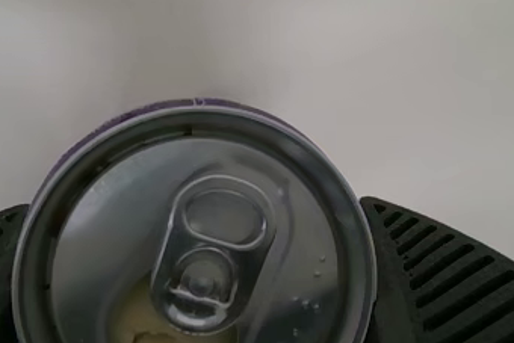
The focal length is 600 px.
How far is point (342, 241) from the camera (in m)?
0.093
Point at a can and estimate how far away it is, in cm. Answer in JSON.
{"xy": [195, 268], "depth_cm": 8.8}
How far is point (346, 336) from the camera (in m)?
0.090
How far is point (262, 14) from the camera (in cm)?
23.3
